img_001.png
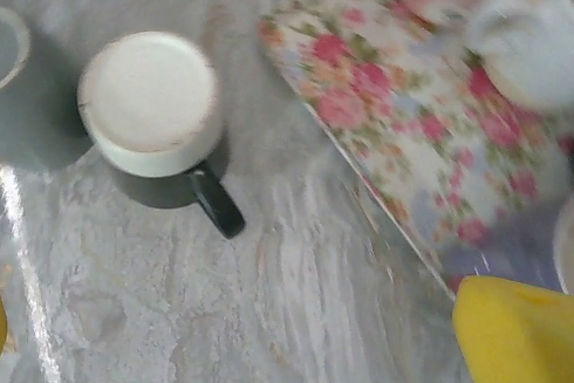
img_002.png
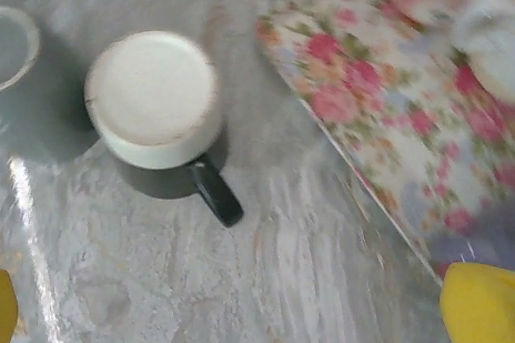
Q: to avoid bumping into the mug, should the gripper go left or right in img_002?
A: right
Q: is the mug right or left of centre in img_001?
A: left
